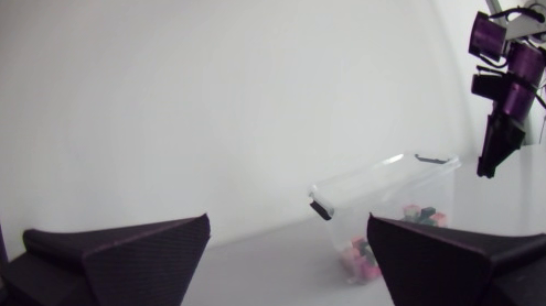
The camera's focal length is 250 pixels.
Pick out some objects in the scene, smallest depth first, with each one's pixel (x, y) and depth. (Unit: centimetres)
- clear plastic bin: [410, 186]; 37.2 cm
- pink and green object: [411, 212]; 39.7 cm

